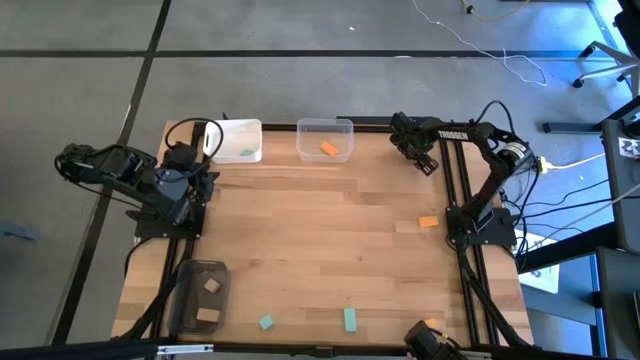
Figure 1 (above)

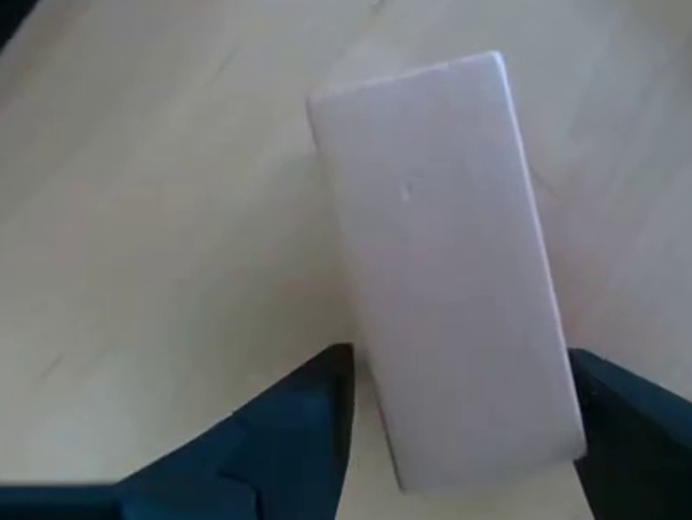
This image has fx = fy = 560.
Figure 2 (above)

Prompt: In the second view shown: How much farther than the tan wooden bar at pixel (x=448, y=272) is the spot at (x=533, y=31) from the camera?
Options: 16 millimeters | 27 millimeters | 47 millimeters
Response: 27 millimeters

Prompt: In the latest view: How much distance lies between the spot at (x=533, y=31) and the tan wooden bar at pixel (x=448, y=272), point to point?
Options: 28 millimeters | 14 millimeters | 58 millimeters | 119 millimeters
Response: 58 millimeters

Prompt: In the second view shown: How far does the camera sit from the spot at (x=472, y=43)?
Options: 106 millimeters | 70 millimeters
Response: 106 millimeters

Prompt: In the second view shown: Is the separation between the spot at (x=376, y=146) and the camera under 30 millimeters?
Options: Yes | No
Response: No

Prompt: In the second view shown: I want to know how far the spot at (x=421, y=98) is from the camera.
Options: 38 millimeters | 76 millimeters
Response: 76 millimeters

